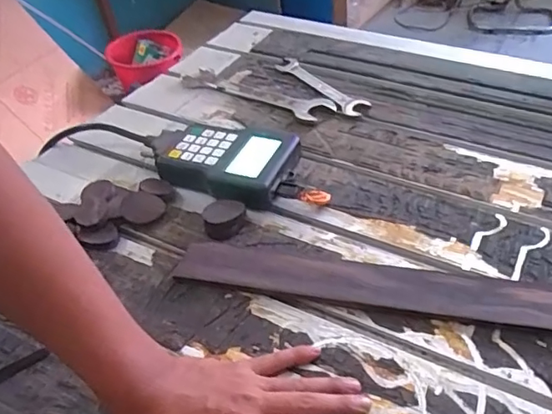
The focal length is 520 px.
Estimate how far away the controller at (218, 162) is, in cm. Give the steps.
Opposite edges: (153, 150), (299, 160)
Physical span across the view ≈ 17.3 cm
Span in pixels = √((299 − 153)² + (160 − 150)²) = 146 px
Distance from the camera = focal length × physical span / span in pixels = 520 × 17.3 / 146 = 61.6 cm
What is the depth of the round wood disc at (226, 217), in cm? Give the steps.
Opposite edges: (201, 215), (246, 215)
Physical span across the view ≈ 4.7 cm
Span in pixels = 246 − 201 = 45 px
Distance from the camera = focal length × physical span / span in pixels = 520 × 4.7 / 45 = 54.3 cm
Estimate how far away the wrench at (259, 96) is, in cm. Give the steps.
Opposite edges: (197, 71), (337, 112)
Physical span across the view ≈ 21.0 cm
Span in pixels = √((337 − 197)² + (112 − 71)²) = 146 px
Distance from the camera = focal length × physical span / span in pixels = 520 × 21.0 / 146 = 74.8 cm
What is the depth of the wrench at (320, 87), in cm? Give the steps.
Opposite edges: (276, 64), (361, 114)
Physical span across the view ≈ 14.4 cm
Span in pixels = √((361 − 276)² + (114 − 64)²) = 99 px
Distance from the camera = focal length × physical span / span in pixels = 520 × 14.4 / 99 = 75.6 cm
